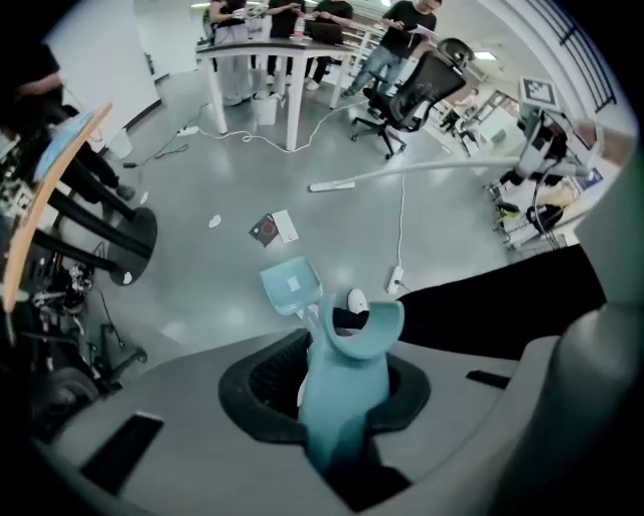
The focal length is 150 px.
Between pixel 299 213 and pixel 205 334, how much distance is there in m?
0.915

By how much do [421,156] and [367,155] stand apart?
96.7 cm

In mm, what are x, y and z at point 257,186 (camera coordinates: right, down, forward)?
(-458, -493, 964)

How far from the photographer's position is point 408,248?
3.546 feet

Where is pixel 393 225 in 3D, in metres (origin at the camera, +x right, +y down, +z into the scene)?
(0.561, -0.250, 1.114)

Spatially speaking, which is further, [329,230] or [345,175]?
[345,175]

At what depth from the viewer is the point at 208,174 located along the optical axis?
91.7 cm

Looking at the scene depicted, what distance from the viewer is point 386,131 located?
1288mm

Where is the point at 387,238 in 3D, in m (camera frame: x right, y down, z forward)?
(0.483, -0.138, 1.064)

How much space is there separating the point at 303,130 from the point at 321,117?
1.414 ft

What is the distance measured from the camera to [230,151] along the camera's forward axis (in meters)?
1.017

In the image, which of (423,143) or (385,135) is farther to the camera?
(423,143)

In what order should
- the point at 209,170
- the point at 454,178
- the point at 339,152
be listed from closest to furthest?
the point at 209,170
the point at 339,152
the point at 454,178

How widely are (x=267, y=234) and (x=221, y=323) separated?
0.569 m

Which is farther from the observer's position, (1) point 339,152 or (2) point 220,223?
(1) point 339,152

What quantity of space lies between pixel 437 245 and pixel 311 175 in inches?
48.45

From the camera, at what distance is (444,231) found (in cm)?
125.0

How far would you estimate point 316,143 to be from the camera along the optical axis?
121.8cm

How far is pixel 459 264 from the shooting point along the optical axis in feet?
3.871

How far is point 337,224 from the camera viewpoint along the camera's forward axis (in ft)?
3.295

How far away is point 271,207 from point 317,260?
0.465 metres

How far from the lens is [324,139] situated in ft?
4.131

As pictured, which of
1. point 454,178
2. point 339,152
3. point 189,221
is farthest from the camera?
point 454,178
